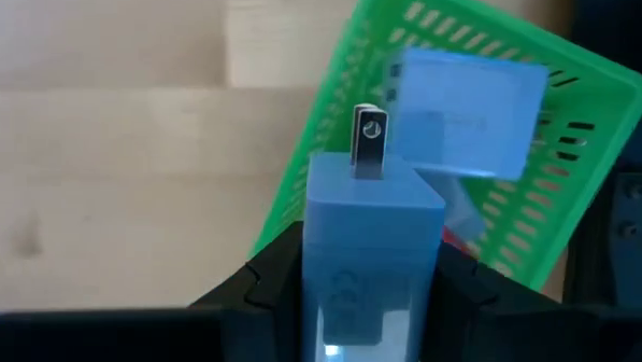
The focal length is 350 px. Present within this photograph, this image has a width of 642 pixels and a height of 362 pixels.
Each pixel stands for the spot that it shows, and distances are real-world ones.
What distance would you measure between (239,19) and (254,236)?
117mm

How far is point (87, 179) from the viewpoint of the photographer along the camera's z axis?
0.647 feet

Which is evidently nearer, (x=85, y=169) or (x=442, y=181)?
(x=442, y=181)

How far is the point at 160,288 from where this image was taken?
0.683 feet

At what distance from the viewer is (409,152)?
0.434 feet

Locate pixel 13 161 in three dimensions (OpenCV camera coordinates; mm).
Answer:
(-173, -11, 196)

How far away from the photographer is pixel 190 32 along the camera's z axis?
0.597ft

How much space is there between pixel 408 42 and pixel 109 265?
8.14 inches

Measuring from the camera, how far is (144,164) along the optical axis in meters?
0.195

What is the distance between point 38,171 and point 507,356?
240mm

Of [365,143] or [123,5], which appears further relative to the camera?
[123,5]

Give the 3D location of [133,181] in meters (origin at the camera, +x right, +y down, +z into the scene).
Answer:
(-0.105, 0.000, 0.197)

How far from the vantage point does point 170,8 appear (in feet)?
0.591

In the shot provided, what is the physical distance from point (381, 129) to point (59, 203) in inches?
7.86

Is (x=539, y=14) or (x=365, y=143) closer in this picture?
(x=365, y=143)

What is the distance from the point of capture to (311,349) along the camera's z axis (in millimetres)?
78

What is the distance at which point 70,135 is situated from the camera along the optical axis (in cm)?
19.3

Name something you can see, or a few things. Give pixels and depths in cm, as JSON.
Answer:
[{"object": "green basket", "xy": [485, 189], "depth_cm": 17.9}, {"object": "metal prong", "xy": [369, 140], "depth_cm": 9.2}, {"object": "blue adapter block", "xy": [369, 226], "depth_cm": 7.0}]
